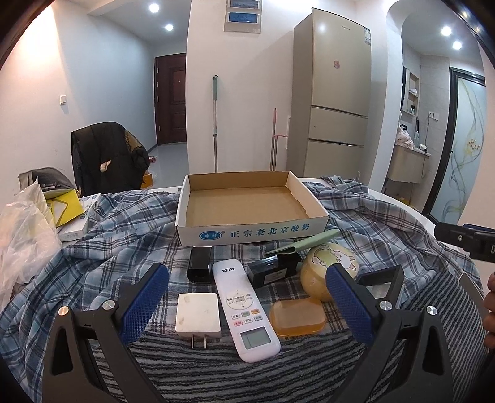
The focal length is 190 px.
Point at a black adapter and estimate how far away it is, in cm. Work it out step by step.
Location: (200, 263)
Endpoints: (188, 265), (210, 264)
Apparent size = sqrt((210 - 188)^2 + (265 - 264)^2) = 22 px
Real size: about 2.7 cm
Distance from the camera = focal length * real size / apparent size = 190 * 2.7 / 22 = 23.3 cm
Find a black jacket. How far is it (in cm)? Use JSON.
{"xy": [105, 158], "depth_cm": 107.9}
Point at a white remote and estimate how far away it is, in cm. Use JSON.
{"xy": [246, 307], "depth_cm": 18.4}
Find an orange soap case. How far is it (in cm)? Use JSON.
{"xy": [297, 316], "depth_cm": 17.2}
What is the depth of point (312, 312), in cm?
17.6
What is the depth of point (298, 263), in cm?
24.8
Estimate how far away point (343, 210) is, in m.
0.40
